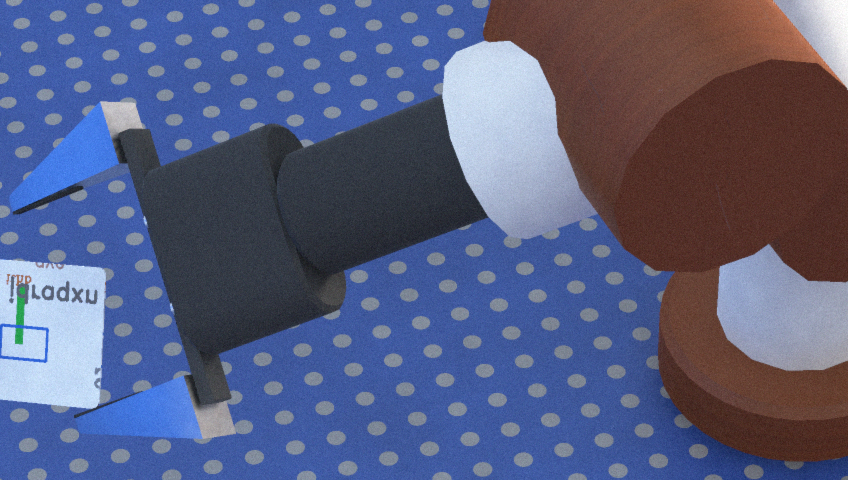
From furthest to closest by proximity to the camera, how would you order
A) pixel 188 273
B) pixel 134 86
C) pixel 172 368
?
1. pixel 134 86
2. pixel 172 368
3. pixel 188 273

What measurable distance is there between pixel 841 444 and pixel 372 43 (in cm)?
35.4

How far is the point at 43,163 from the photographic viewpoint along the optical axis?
1259 mm

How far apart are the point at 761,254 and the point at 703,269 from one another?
25.5 cm

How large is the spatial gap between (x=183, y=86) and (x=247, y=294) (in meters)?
0.45

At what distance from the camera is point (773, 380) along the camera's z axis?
1447 millimetres

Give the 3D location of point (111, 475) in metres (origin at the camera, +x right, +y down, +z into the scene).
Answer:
(-0.138, 0.104, 1.461)

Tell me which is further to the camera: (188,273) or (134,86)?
(134,86)

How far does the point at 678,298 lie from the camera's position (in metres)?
1.48

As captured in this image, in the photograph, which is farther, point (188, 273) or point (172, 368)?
point (172, 368)

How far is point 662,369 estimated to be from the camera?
4.874ft

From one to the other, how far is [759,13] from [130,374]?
472 millimetres

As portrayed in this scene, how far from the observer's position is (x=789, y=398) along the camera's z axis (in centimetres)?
143.9

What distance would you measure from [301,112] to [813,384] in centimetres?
32.0

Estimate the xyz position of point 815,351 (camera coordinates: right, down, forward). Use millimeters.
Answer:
(171, 49, 1442)

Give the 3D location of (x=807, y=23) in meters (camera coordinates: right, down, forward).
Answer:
(0.151, -0.085, 1.298)

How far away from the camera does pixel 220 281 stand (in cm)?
121.5

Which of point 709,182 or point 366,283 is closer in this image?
point 709,182

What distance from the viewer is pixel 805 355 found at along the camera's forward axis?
1.44m

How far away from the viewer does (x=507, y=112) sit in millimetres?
1150

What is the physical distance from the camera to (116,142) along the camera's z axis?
1242 mm

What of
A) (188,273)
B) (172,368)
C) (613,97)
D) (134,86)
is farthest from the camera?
(134,86)

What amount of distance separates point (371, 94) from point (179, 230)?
42.5 cm
